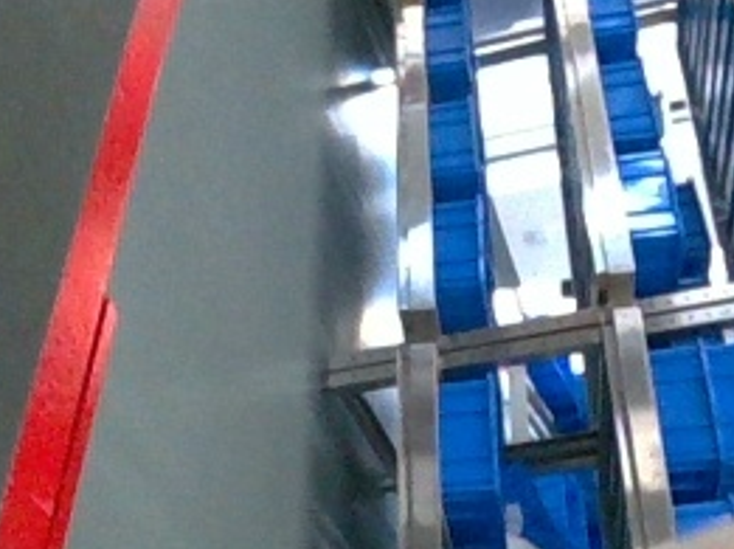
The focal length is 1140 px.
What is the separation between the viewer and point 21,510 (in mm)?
342

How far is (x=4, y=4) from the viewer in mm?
405

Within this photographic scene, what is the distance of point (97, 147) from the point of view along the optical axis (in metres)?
0.45

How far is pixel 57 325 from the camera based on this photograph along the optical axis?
1.284ft
